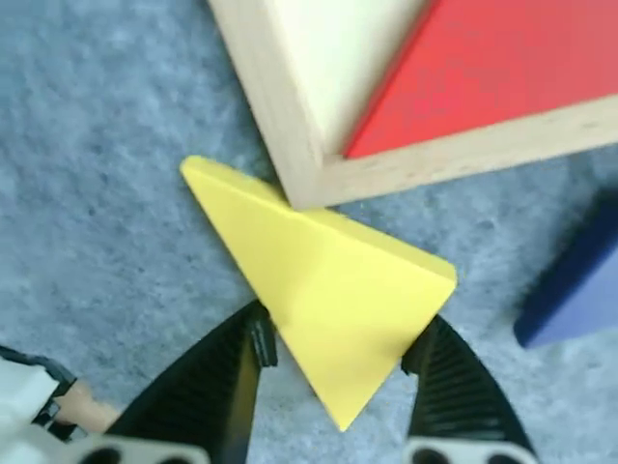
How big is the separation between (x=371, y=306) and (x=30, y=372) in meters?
0.118

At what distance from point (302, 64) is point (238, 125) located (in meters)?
0.021

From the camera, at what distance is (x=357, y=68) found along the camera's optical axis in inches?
3.34

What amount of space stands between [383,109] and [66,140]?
0.078 meters

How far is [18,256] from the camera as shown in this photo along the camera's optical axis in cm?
12.8

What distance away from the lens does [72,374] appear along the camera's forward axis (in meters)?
0.155

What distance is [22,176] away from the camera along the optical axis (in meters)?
0.114

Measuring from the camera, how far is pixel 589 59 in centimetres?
7.4

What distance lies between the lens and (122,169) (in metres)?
0.109

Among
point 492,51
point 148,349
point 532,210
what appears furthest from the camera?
point 148,349

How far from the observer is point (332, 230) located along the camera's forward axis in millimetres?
102

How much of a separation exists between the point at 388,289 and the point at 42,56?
0.312 ft

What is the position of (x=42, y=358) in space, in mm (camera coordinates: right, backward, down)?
(-97, -152, 44)

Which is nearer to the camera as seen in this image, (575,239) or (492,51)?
(492,51)

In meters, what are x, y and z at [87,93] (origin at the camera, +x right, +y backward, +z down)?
(-0.053, -0.100, -0.032)

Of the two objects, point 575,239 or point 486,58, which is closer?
point 486,58

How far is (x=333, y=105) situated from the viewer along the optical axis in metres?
0.090

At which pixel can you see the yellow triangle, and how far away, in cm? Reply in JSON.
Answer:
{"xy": [328, 289], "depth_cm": 11.1}
